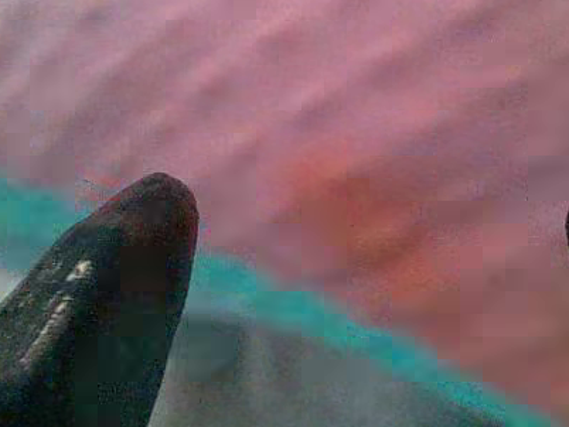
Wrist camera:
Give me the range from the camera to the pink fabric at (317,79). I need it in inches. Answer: Around 5.3 in
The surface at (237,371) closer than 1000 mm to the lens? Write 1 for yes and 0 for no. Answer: 1
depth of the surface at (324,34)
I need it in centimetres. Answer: Around 13.4 cm
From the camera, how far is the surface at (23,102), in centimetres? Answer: Around 17.0 cm
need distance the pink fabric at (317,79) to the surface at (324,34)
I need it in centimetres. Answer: Around 1.1 cm
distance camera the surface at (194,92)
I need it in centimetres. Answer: Around 14.7 cm
